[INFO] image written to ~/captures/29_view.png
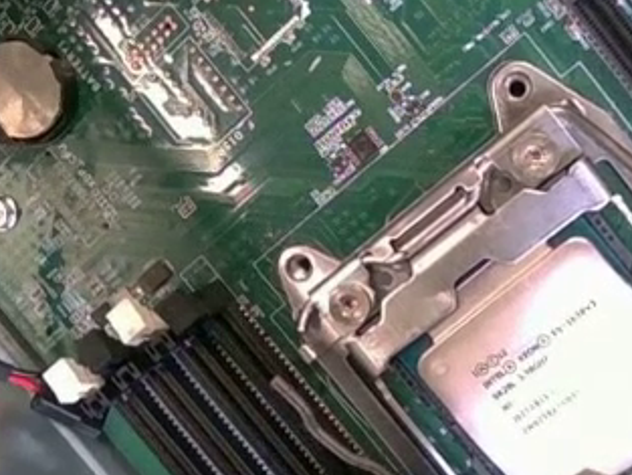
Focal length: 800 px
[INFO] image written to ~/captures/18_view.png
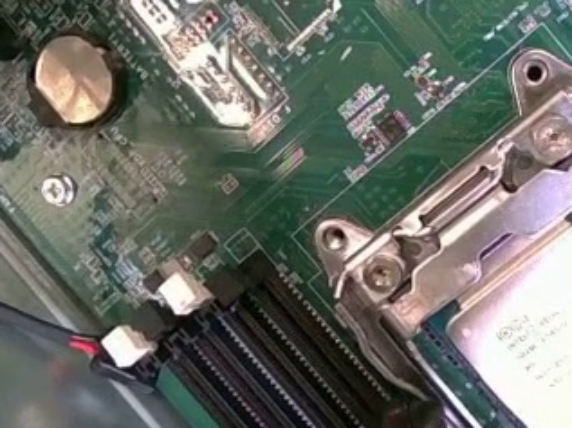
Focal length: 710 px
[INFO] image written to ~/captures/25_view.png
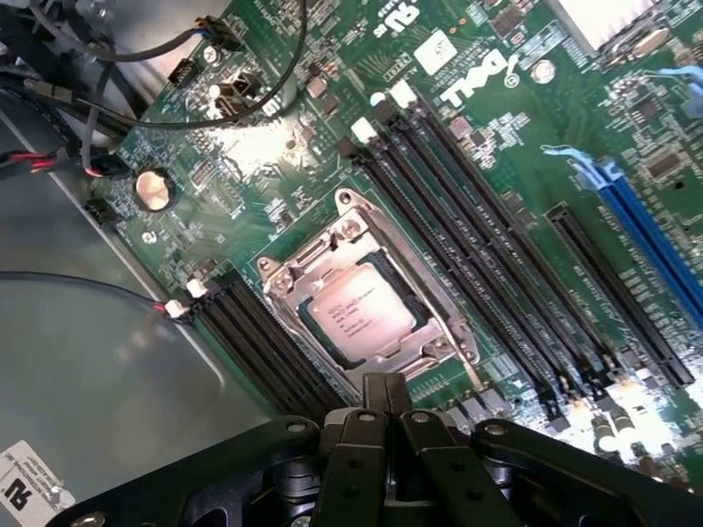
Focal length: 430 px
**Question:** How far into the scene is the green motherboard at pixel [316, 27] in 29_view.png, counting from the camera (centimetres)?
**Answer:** 16.0

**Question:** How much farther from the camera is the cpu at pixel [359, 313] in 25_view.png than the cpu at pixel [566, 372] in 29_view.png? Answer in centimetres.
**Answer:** 5.5

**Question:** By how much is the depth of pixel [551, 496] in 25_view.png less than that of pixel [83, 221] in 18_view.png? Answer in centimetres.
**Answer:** 9.0

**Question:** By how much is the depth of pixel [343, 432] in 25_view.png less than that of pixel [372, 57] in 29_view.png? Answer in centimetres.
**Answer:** 5.7

